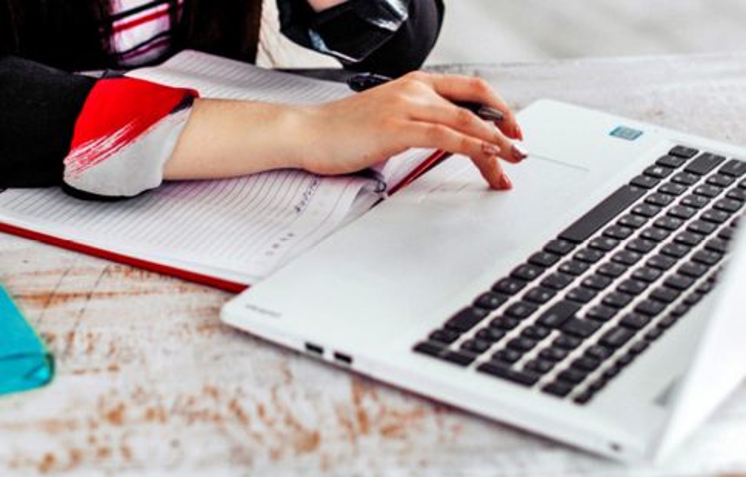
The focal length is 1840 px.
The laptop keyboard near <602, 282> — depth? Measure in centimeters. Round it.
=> Close to 120 centimeters.
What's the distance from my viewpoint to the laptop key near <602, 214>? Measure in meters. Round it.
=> Maybe 1.29 meters.
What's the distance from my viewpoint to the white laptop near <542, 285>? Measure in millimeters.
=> Roughly 1191 millimeters from the viewpoint.
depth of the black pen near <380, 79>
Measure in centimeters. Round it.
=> I'd estimate 148 centimeters.
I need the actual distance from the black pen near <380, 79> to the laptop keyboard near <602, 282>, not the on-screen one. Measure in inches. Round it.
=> approx 14 inches
